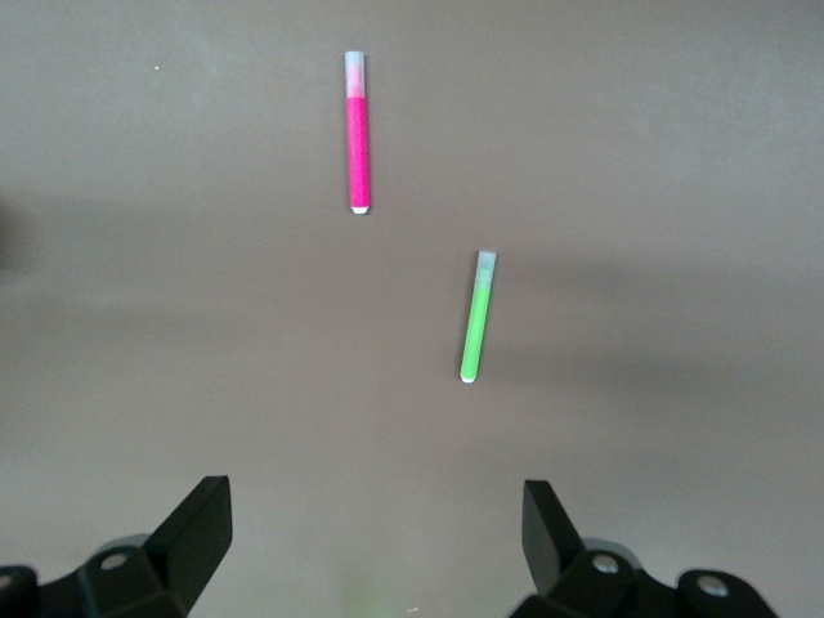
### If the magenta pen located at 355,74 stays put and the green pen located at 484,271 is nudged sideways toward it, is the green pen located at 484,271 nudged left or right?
left

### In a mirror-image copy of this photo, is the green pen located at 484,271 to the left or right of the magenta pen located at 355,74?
left

